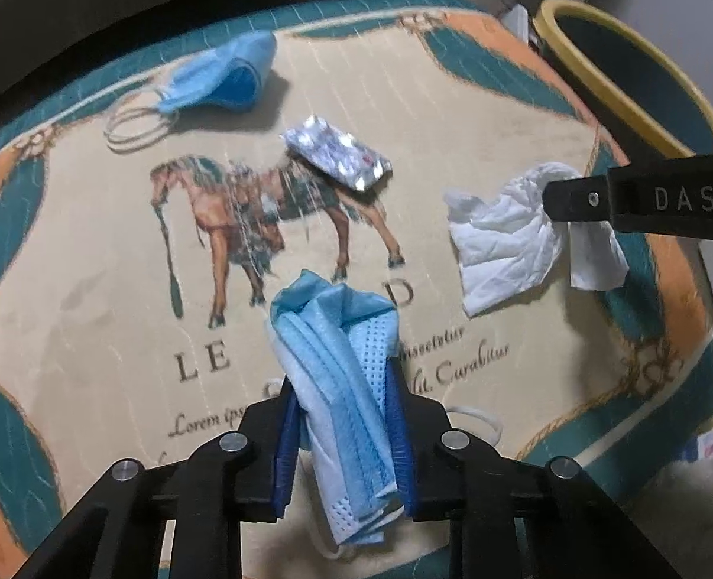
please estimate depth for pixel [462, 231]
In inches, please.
6.4 in.

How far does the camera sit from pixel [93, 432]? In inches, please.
5.1 in.

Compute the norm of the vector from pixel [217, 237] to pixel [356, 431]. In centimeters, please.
12.0 cm.

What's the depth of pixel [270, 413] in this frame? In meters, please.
0.087 m.

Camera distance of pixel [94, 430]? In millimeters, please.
129 mm.

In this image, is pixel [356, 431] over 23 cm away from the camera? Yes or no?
No.

